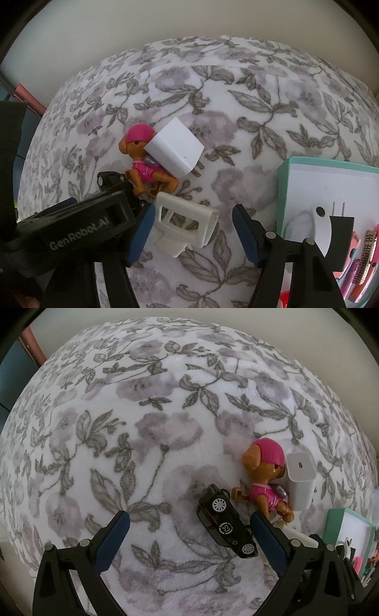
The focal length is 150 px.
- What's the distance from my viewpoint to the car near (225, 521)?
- About 0.098m from the camera.
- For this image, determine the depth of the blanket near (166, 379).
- 0.147m.
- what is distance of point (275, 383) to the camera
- I'd say 0.152m.
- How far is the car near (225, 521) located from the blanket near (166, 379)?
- Around 0.162m, point to point.
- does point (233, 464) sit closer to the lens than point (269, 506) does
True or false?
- False
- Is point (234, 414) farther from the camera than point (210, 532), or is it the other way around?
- I'd go with point (234, 414).
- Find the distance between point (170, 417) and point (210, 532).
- Just about 0.117m.
